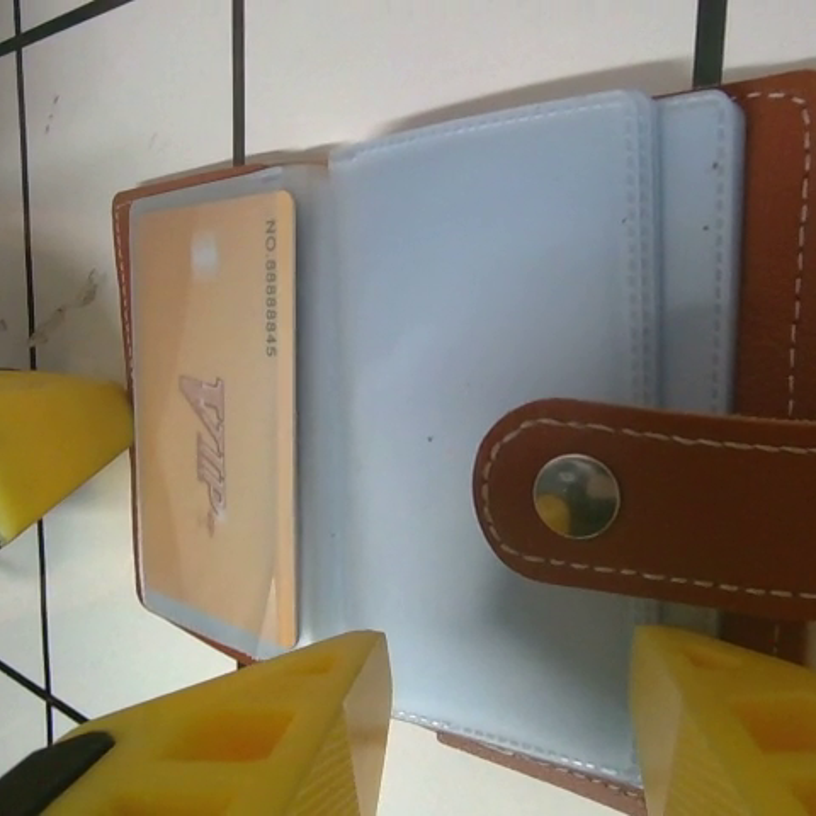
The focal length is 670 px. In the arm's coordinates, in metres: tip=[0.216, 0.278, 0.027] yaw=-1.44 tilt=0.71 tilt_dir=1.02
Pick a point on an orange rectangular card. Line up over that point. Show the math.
Orange rectangular card: pixel (216, 442)
Where the gripper would land: (532, 648)
Error right in the image ≈ -0.072 m
Error up in the image ≈ 0.029 m
Image right, in the arm's axes = (cos(yaw), sin(yaw)) = (cos(-1.44), sin(-1.44)) = (0.130, -0.991)
Image up, in the arm's axes = (-sin(yaw), cos(yaw)) = (0.991, 0.130)
Move = error right * image right + error up * image up = -0.072 * (0.130, -0.991) + 0.029 * (0.991, 0.130) = (0.019, 0.075) m
Target = tip + move = (0.216, 0.278) + (0.019, 0.075) = (0.235, 0.353) m
Distance to move = sqrt(0.019^2 + 0.075^2) = 0.077 m
Lined up before the move (within 0.02 m)? 0.077 >= 0.02, so no
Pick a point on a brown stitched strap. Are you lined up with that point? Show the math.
Brown stitched strap: pixel (684, 500)
Where the gripper would land: (532, 648)
Error right in the image ≈ 0.026 m
Error up in the image ≈ 0.025 m
Image right, in the arm's axes = (cos(yaw), sin(yaw)) = (cos(-1.44), sin(-1.44)) = (0.130, -0.991)
Image up, in the arm's axes = (-sin(yaw), cos(yaw)) = (0.991, 0.130)
Move = error right * image right + error up * image up = 0.026 * (0.130, -0.991) + 0.025 * (0.991, 0.130) = (0.028, -0.023) m
Target = tip + move = (0.216, 0.278) + (0.028, -0.023) = (0.244, 0.255) m
Distance to move = sqrt(0.028^2 + (-0.023)^2) = 0.036 m
Lined up (within 0.02 m)? 0.036 >= 0.02, so no
